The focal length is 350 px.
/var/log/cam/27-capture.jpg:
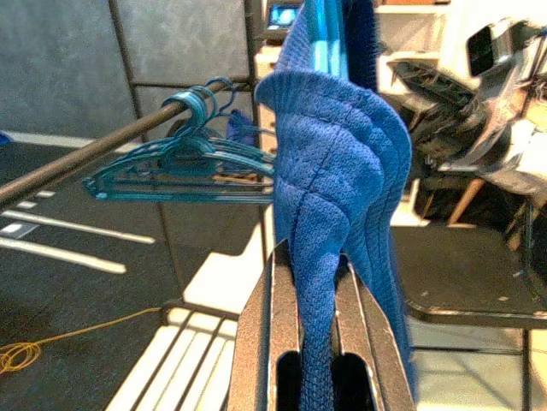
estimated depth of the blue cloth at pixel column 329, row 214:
80 millimetres.
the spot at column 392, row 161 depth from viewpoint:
105 millimetres.
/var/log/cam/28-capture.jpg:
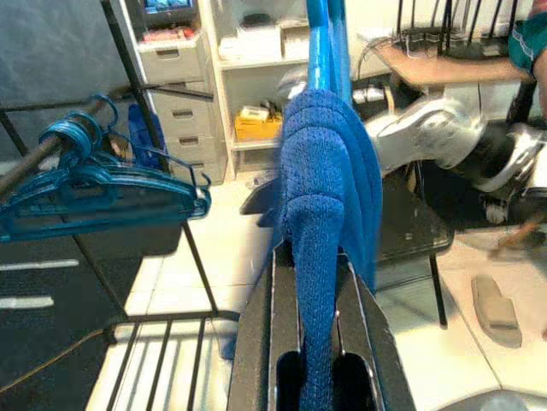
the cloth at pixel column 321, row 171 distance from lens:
89 millimetres.
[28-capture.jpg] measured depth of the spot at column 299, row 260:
78 millimetres.
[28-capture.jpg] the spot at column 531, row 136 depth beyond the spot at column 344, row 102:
212 millimetres.
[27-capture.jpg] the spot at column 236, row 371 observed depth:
63 millimetres.
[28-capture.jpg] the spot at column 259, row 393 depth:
62 millimetres.
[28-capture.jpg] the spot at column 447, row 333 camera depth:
1057 millimetres.
